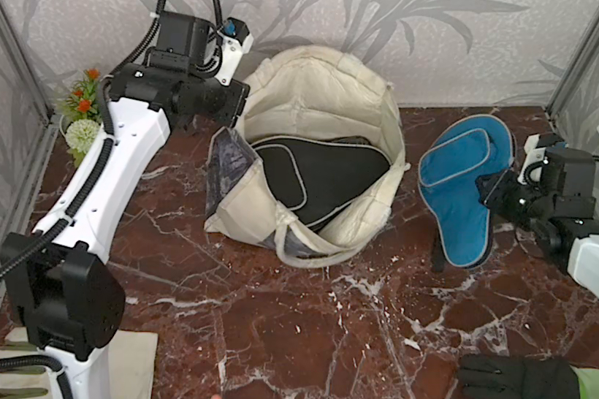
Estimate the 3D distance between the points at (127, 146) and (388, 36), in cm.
73.8
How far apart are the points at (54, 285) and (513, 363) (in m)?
0.711
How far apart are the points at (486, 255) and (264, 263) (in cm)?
38.3
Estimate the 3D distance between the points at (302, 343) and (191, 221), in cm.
31.8
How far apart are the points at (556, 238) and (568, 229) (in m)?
0.022
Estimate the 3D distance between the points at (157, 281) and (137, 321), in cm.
7.6
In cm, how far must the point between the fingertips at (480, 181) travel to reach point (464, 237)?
10.8
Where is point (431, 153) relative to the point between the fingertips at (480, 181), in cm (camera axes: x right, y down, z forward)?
-5.7, -4.8, 9.1
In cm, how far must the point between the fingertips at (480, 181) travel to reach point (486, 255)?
13.5
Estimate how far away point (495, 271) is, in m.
0.984
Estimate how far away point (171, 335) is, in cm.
90.2
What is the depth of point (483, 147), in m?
0.911
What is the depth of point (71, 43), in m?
1.131
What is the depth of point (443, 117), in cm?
123.1
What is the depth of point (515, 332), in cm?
90.5
